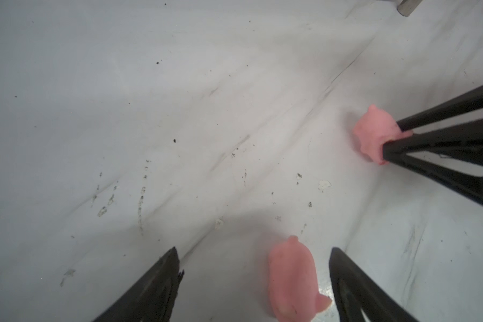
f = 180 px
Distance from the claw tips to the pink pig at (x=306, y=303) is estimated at 3.7 centimeters.
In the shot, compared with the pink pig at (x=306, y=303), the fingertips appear higher.
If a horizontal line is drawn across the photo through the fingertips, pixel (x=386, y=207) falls above it.
